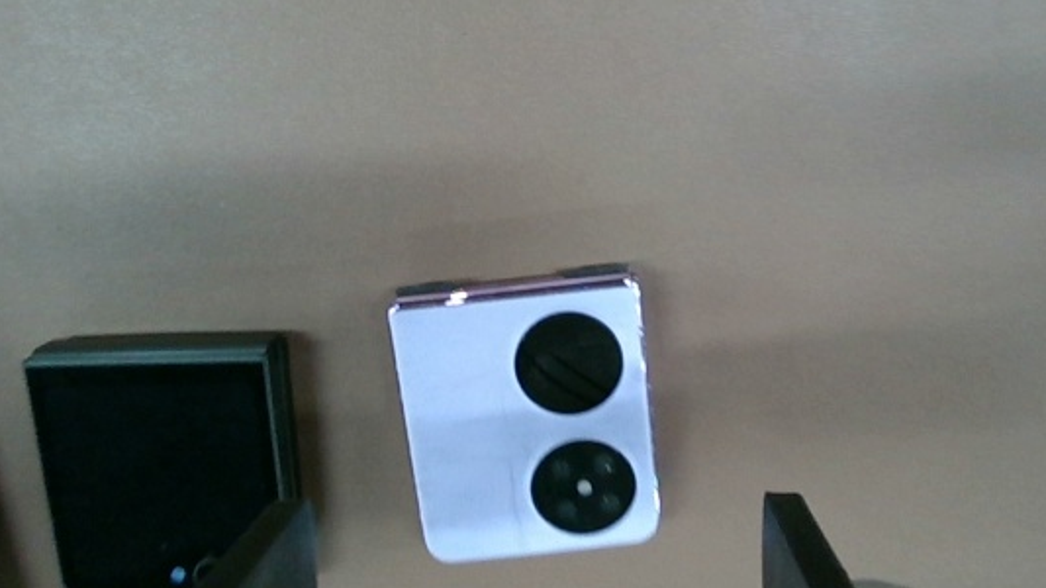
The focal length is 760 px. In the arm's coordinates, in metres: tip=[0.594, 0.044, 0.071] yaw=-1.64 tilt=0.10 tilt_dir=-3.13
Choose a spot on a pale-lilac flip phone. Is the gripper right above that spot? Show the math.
Pale-lilac flip phone: pixel (525, 414)
Spot straight below the gripper: (553, 389)
Gap right in the picture ~ -0.008 m
Gap up in the picture ~ -0.009 m
Picture right, in the arm's axes = (cos(yaw), sin(yaw)) = (cos(-1.64), sin(-1.64)) = (-0.069, -0.998)
Picture up, in the arm's axes = (-sin(yaw), cos(yaw)) = (0.998, -0.069)
Move = gap right * picture right + gap up * picture up = -0.008 * (-0.069, -0.998) + (-0.009) * (0.998, -0.069) = (-0.008, 0.009) m
Goal = tip + move = (0.594, 0.044) + (-0.008, 0.009) = (0.586, 0.053) m
Distance to move = sqrt((-0.008)**2 + 0.009**2) = 0.012 m
Lined up (within 0.02 m)? 0.012 < 0.02, so yes
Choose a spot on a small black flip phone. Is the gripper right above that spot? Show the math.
Small black flip phone: pixel (155, 463)
Spot straight below the gripper: (553, 389)
Gap right in the picture ~ -0.123 m
Gap up in the picture ~ -0.021 m
Picture right, in the arm's axes = (cos(yaw), sin(yaw)) = (cos(-1.64), sin(-1.64)) = (-0.069, -0.998)
Picture up, in the arm's axes = (-sin(yaw), cos(yaw)) = (0.998, -0.069)
Move = gap right * picture right + gap up * picture up = -0.123 * (-0.069, -0.998) + (-0.021) * (0.998, -0.069) = (-0.012, 0.124) m
Goal = tip + move = (0.594, 0.044) + (-0.012, 0.124) = (0.582, 0.168) m
Distance to move = sqrt((-0.012)**2 + 0.124**2) = 0.125 m
Lined up (within 0.02 m)? 0.125 >= 0.02, so no
